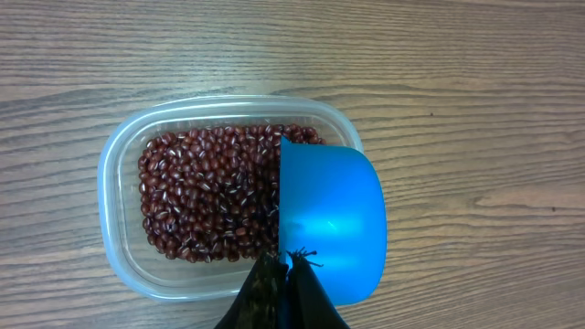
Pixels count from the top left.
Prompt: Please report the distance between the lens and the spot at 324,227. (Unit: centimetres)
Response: roughly 11.1 cm

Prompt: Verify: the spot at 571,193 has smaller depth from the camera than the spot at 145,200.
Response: no

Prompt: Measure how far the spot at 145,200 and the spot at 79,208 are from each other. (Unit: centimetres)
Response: roughly 6.8 cm

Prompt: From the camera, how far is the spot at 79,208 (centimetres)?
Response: roughly 21.9 cm

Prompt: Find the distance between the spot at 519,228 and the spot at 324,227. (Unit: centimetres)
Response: roughly 32.8 cm

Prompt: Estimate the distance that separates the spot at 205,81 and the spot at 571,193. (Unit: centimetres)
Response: roughly 42.5 cm

